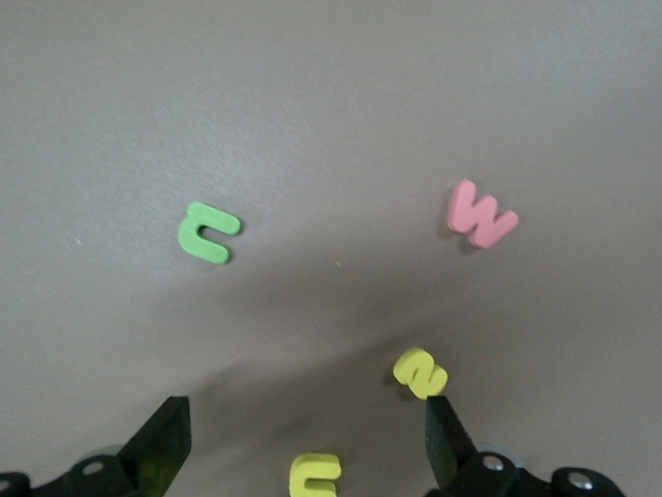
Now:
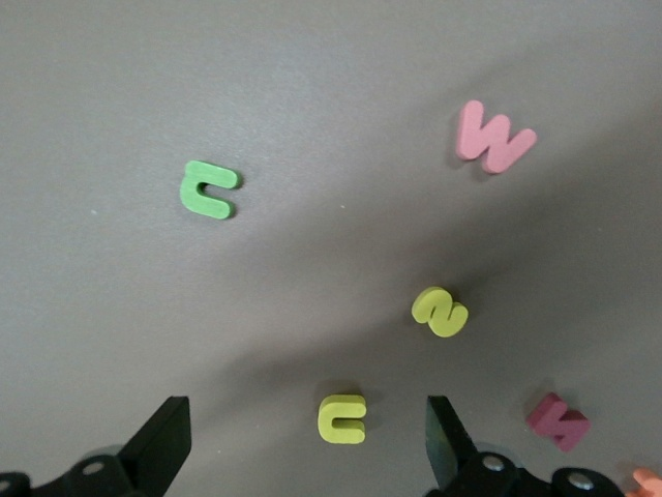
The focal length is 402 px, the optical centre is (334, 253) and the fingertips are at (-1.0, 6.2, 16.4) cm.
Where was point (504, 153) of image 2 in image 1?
[490, 231]
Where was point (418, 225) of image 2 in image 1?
[407, 288]
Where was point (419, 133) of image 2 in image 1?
[415, 202]
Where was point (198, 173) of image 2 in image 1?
[200, 215]
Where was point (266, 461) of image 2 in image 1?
out of view
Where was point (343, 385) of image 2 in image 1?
[318, 444]
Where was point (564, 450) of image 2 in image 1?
out of view
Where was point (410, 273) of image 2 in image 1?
[395, 333]
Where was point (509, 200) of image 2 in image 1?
[490, 273]
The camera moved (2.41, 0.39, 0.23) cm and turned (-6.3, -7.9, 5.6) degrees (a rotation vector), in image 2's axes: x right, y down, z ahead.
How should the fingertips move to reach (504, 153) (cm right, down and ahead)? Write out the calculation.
In image 1: (490, 231)
Lens distortion: small
Corrected for the turn = (490, 231) rotated by (6.3, 7.9, -5.6) degrees = (555, 164)
Disparity in x = 555 - 504 = 51 px
Pixels from centre = 555 - 334 = 221 px
Depth = (focal length * move right - pixels from centre * move ahead) / disparity = (402 * 2.41 - 221 * 0.23) / 51 = (968.82 - 50.83) / 51 = 917.99 / 51 = 18.0 cm
Right of the camera = (x - centre x) * depth / focal length = (504 - 334) * 18.0 / 402 = 7.6 cm
Down from the camera = (y - centre y) * depth / focal length = (153 - 253) * 18.0 / 402 = -4.5 cm
Offset = (right, down, depth) - fingertips = (7.6, -4.5, 18.0) - (-1.0, 6.2, 16.4) = (8.6, -10.7, 1.6) cm
Between the fingers? no
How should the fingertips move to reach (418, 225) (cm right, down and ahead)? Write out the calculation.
In image 1: (407, 288)
Lens distortion: small
Corrected for the turn = (407, 288) rotated by (6.3, 7.9, -5.6) degrees = (467, 234)
Disparity in x = 467 - 418 = 49 px
Pixels from centre = 467 - 334 = 133 px
Depth = (focal length * move right - pixels from centre * move ahead) / disparity = (402 * 2.41 - 133 * 0.23) / 49 = (968.82 - 30.59) / 49 = 938.23 / 49 = 19.1 cm
Right of the camera = (x - centre x) * depth / focal length = (418 - 334) * 19.1 / 402 = 4.0 cm
Down from the camera = (y - centre y) * depth / focal length = (225 - 253) * 19.1 / 402 = -1.3 cm
Offset = (right, down, depth) - fingertips = (4.0, -1.3, 19.1) - (-1.0, 6.2, 16.4) = (5.0, -7.5, 2.7) cm
Between the fingers? no
